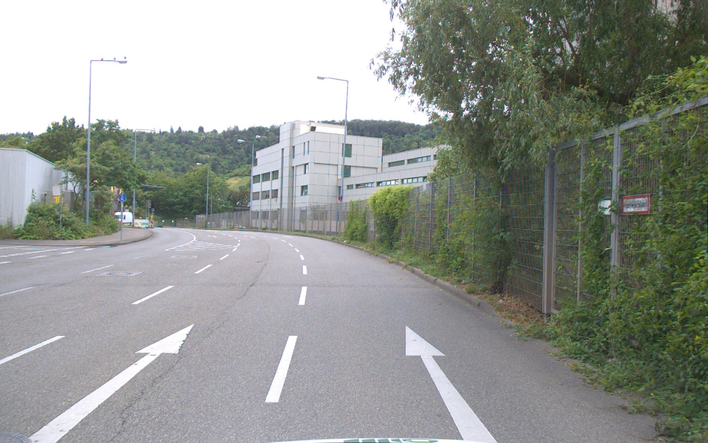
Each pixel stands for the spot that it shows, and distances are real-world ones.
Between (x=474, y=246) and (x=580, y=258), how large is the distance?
5728 millimetres

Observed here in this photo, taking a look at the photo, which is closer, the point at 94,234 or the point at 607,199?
the point at 607,199

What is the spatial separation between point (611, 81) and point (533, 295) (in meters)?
3.84

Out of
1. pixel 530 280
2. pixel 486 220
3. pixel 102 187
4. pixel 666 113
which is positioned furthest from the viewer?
pixel 102 187

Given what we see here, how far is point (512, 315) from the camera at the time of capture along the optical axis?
972 cm

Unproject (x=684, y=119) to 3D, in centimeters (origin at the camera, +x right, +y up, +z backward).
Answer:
(318, 92, -585)

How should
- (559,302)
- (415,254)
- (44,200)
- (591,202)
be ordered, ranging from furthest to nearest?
(44,200) → (415,254) → (559,302) → (591,202)

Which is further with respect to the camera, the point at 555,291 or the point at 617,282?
the point at 555,291

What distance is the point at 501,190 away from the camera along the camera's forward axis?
1186 cm

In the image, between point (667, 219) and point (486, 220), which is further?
point (486, 220)

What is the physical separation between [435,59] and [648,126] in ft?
13.3

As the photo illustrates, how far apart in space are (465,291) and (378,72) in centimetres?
455

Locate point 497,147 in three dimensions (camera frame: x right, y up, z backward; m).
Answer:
(2.49, 1.20, -10.76)

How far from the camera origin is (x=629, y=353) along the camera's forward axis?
6.32m

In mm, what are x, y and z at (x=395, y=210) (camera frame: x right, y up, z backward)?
(1484, 297, -24871)

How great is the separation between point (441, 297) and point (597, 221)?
5072 millimetres

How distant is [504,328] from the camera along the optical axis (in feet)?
28.2

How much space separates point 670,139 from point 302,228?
175 ft

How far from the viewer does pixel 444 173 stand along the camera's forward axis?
18823mm

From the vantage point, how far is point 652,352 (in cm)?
589

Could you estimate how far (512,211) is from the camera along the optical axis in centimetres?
1135

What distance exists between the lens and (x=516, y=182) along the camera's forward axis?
11432mm

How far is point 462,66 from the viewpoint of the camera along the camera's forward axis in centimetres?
1017
